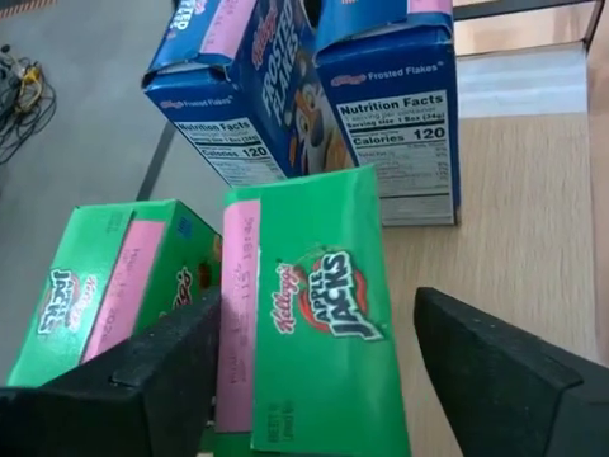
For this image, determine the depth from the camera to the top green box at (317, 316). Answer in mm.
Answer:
Looks like 91 millimetres.
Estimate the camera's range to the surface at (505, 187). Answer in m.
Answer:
About 0.216 metres.
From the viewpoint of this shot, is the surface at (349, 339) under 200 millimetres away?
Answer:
Yes.
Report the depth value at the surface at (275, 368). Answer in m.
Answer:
I'd estimate 0.089 metres.
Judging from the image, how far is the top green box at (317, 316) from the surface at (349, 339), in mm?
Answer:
Straight line: 9 millimetres.
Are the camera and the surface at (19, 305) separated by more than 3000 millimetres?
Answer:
No.
